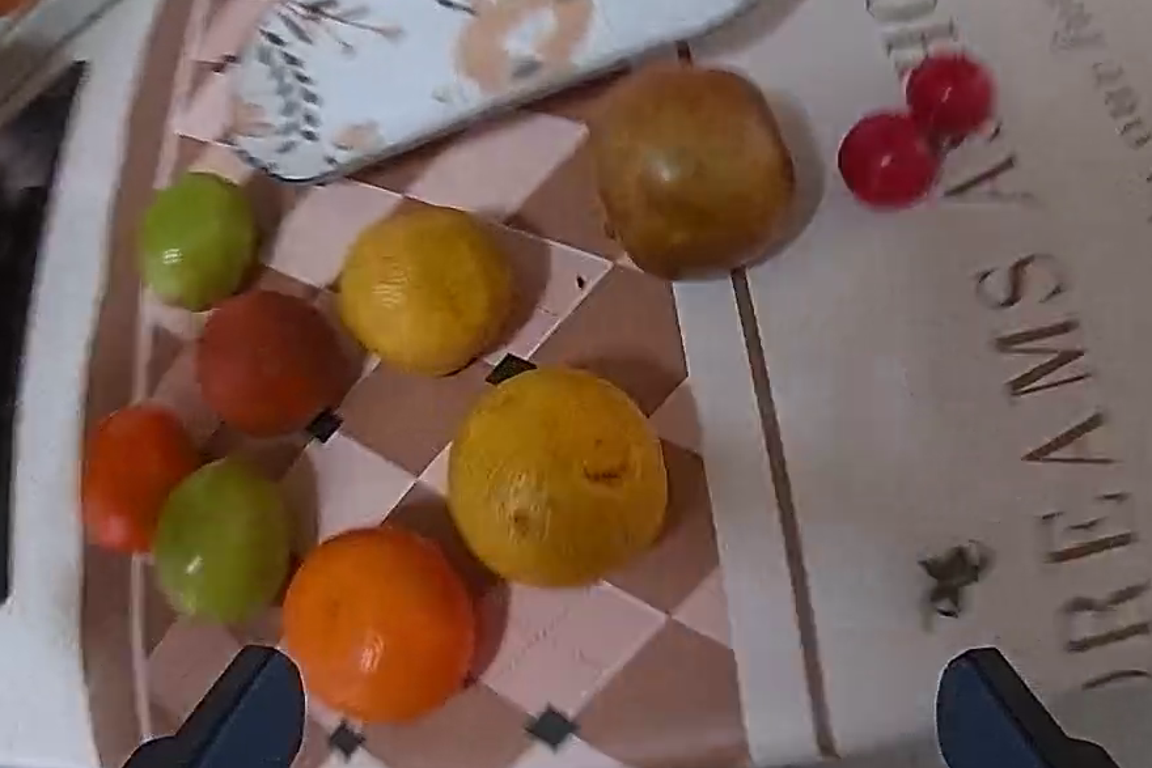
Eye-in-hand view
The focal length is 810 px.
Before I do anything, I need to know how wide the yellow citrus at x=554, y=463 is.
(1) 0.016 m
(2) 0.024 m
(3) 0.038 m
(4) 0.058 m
4
